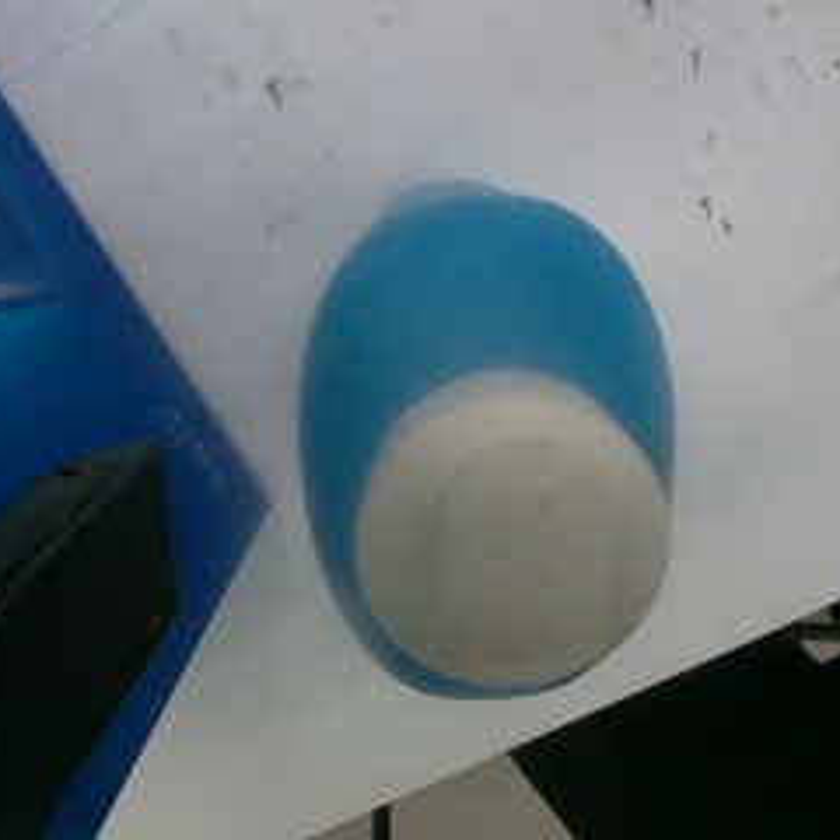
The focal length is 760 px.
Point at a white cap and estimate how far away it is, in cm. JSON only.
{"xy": [509, 540], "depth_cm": 6.7}
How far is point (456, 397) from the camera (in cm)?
7.5
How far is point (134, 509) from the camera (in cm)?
9.0
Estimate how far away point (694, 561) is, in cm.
28.0
